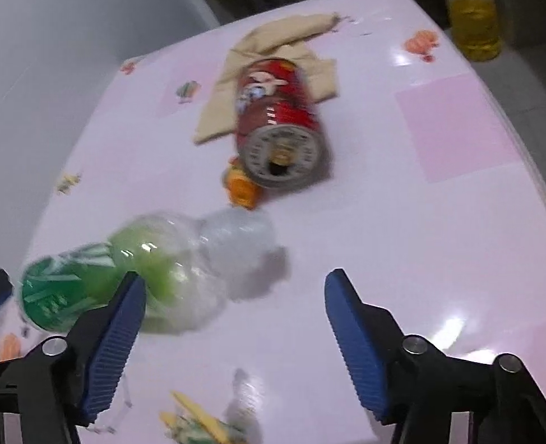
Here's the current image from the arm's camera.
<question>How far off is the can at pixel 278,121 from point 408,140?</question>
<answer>About 9.4 centimetres</answer>
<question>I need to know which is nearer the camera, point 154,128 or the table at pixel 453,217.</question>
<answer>The table at pixel 453,217</answer>
